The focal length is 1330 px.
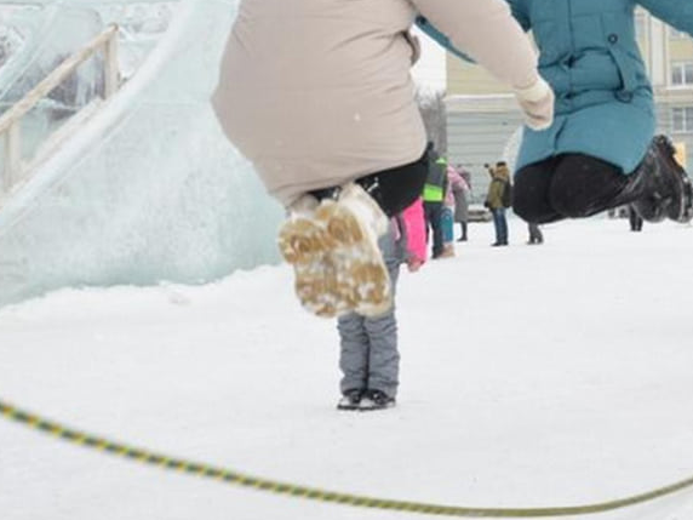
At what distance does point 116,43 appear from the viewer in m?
15.7

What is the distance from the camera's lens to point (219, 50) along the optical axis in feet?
47.5

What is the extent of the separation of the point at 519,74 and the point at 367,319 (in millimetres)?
3001

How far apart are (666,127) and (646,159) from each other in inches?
2131

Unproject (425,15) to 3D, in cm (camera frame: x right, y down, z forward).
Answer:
(24, -75, 405)

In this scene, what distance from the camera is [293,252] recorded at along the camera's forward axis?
13.3 ft

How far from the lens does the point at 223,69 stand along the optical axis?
4102 mm

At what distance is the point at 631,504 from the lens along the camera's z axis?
4375mm

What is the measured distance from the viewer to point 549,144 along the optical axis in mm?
4844

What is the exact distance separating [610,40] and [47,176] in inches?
307

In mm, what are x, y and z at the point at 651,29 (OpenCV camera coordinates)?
(13078, -9858, 55876)

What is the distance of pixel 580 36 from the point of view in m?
4.95

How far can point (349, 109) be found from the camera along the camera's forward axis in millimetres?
3897

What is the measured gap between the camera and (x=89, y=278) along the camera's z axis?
12.3 meters

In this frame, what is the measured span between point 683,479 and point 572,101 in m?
1.48

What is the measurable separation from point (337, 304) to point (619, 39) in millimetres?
1704

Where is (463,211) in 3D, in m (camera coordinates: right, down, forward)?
(2.46, -1.01, 27.84)

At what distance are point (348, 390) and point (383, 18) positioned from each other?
11.1ft
